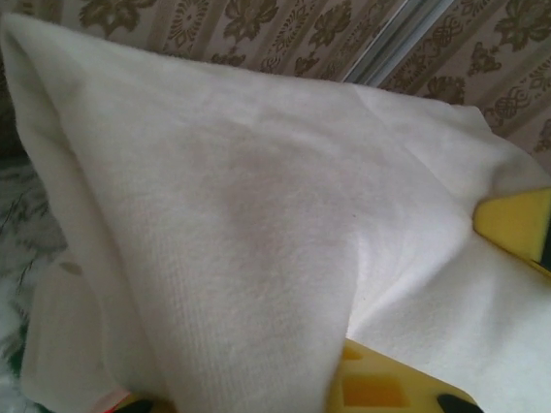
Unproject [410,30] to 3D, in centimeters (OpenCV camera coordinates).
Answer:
(20.0, -26.0, 55.4)

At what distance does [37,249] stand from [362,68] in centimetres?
52.2

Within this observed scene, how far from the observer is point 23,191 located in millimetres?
332

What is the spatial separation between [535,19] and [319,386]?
574 millimetres

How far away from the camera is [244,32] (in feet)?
1.33

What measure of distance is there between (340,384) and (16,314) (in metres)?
0.30

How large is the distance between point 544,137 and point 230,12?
422 mm

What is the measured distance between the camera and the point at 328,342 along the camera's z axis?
0.07 metres

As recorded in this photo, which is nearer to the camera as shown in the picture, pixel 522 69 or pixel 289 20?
pixel 289 20

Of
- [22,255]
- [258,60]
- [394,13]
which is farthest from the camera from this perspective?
[394,13]

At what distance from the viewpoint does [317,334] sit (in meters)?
0.07

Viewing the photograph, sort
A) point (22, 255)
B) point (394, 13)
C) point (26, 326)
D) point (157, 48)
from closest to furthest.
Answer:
1. point (26, 326)
2. point (22, 255)
3. point (157, 48)
4. point (394, 13)

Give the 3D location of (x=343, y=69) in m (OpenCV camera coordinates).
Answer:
(0.109, -0.219, 0.604)

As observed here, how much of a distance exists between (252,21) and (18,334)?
35.1 centimetres

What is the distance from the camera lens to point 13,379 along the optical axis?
0.26 meters

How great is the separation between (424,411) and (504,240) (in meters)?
0.14

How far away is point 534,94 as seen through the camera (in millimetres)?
480

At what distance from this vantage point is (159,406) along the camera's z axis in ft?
0.20

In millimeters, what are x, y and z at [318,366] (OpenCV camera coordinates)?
(8, 28, 64)

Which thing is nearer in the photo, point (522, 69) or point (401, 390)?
point (401, 390)

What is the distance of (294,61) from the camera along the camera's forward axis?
0.50 meters

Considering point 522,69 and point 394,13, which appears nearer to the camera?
point 522,69

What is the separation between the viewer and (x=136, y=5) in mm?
309
